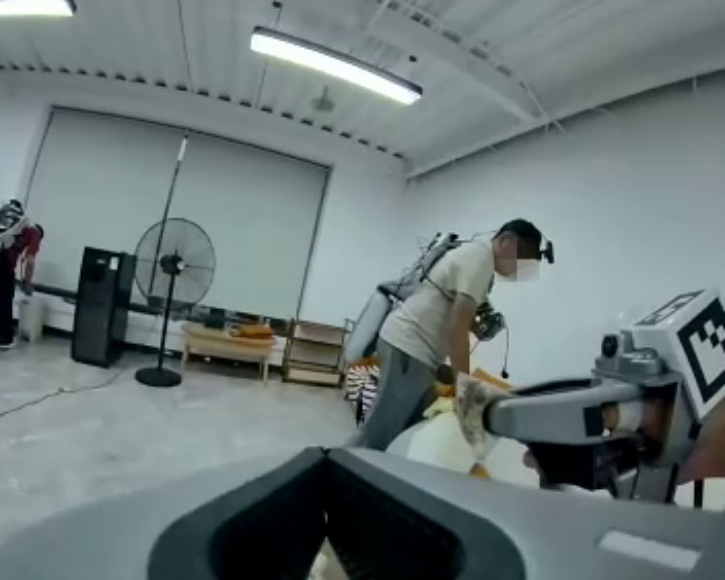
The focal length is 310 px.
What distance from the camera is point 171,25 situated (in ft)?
5.84

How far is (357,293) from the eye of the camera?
13.149 ft

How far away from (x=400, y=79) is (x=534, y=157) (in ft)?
4.41

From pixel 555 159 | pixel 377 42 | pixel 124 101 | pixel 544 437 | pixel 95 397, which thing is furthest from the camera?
pixel 124 101

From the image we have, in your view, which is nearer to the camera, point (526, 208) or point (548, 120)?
point (548, 120)

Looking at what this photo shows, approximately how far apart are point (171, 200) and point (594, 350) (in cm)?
421.1

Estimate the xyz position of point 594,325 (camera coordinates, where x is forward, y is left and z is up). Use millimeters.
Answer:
(1866, -1559, -231)

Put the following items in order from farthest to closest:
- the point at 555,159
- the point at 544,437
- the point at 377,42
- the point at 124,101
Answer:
the point at 124,101
the point at 555,159
the point at 377,42
the point at 544,437

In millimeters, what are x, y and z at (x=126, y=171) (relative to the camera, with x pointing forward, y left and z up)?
(2859, 2684, 1411)

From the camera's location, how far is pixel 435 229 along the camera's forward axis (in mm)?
3531

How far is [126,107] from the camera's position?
2.64 meters

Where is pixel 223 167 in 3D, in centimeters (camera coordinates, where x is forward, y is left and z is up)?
(333.4, 162.8, 148.7)

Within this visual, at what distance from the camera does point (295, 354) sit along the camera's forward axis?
3.42m

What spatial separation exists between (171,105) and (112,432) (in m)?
3.39

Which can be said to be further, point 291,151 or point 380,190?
point 380,190

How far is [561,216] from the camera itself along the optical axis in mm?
2187

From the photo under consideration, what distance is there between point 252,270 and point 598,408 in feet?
12.33

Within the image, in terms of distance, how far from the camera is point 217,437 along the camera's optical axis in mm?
1796

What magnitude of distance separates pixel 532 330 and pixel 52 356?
13.600ft

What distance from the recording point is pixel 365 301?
13.317 feet

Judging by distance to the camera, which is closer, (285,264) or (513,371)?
(513,371)

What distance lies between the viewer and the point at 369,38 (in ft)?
6.28

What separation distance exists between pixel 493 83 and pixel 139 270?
3280 mm
